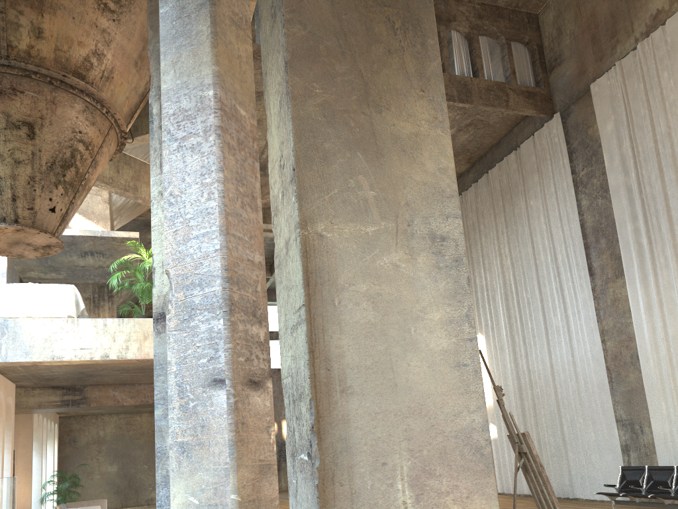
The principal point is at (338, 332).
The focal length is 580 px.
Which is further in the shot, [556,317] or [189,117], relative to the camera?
[556,317]

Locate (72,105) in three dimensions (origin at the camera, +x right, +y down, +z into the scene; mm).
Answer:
(-2391, -2040, 5221)

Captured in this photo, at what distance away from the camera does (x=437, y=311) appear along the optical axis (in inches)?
138

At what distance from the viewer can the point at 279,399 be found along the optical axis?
27.2 metres

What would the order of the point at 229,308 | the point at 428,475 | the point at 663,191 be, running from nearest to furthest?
the point at 229,308 < the point at 428,475 < the point at 663,191

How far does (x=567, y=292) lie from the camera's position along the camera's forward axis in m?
13.1

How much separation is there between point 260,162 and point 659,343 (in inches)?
420

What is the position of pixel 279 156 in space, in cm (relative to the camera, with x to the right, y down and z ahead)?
(-39, -114, 374)

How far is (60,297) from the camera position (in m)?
10.3

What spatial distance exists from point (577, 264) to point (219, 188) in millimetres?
11893

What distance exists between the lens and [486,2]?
13.7 metres

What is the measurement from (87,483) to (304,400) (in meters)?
23.4

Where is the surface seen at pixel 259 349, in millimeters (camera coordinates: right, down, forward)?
(-339, 69, 2472)

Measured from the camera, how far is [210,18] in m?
2.58

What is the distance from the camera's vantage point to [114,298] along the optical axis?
71.7ft

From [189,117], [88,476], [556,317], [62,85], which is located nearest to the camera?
[189,117]

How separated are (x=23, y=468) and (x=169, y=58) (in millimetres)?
17250

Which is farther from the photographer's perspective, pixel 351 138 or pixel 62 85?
pixel 62 85

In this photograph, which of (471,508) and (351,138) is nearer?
(471,508)

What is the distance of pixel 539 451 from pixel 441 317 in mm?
11711

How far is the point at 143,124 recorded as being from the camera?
24.7 ft

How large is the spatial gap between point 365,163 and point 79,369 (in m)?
11.7

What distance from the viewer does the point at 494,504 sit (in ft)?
11.0
